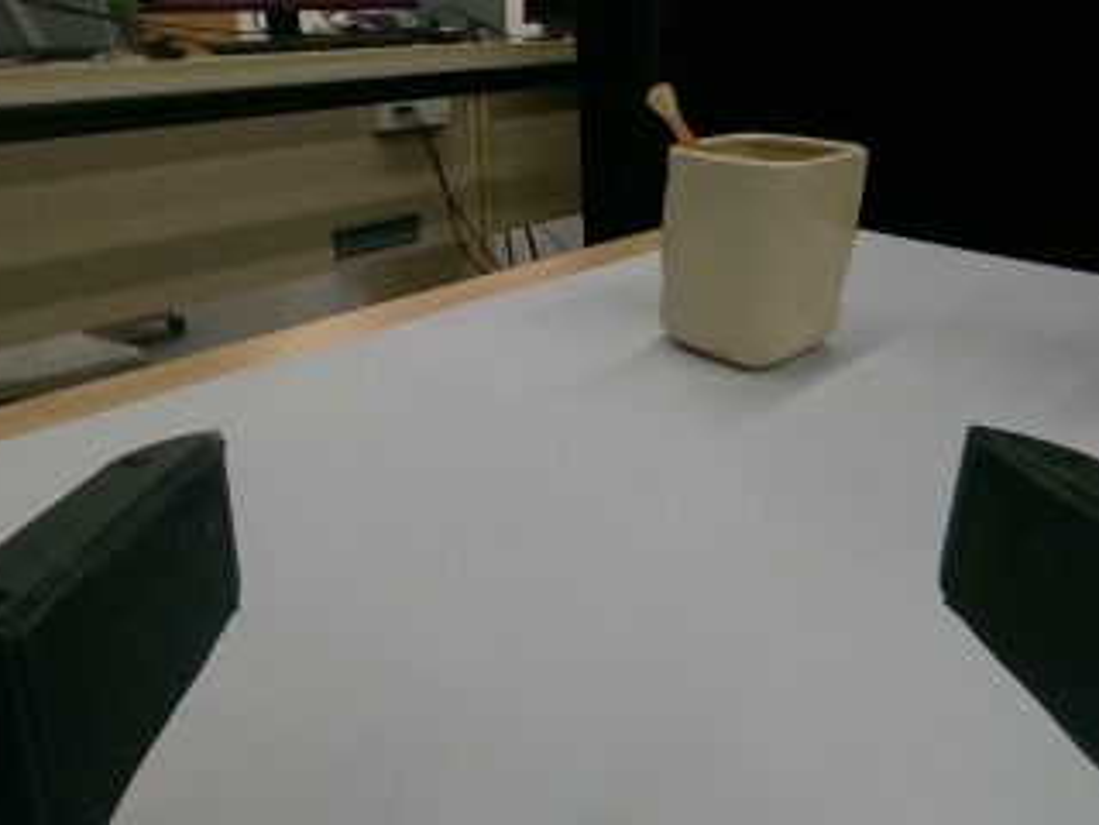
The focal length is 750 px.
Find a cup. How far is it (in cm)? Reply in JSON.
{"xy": [760, 249], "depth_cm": 36.1}
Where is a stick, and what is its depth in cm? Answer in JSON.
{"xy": [671, 111], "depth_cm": 37.2}
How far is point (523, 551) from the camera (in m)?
0.269
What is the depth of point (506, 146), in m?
1.649
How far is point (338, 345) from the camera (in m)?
0.442
